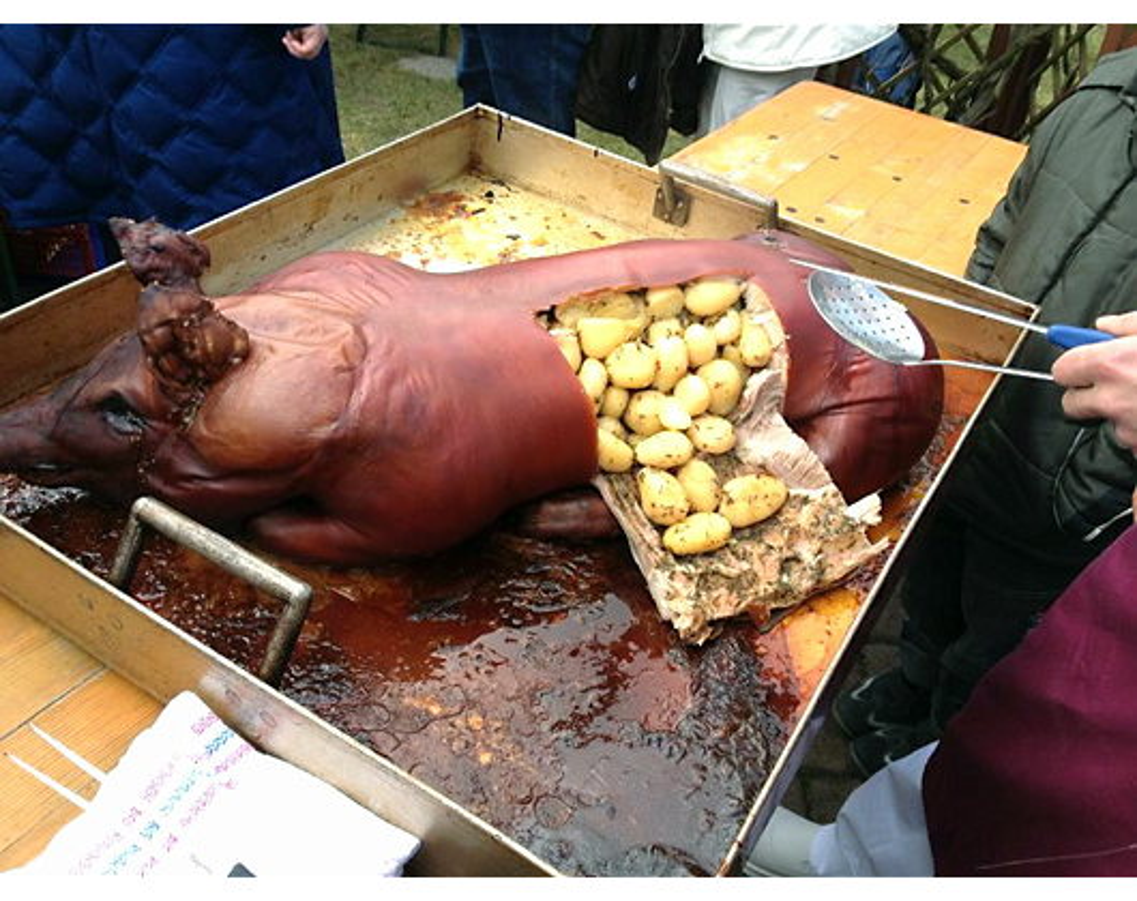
depth of the spot at (535, 342)
In m, please. No need to be exact. 1.7 metres.
Find which of the spot at (82, 666) and the dark trousers seen at (968, 608) lies farther from the camera. The dark trousers seen at (968, 608).
Would you say the spot at (724, 567) is behind the spot at (74, 127), depth-wise, from the camera's view? Nope.
Give the 3D distance separating the spot at (724, 567) and the dark trousers seen at (968, 608). In m, please. No need to be exact. 0.5 metres.
Please estimate how far the spot at (535, 342) lies from the spot at (74, 127). In m, please. No need to be exact. 0.9 metres.
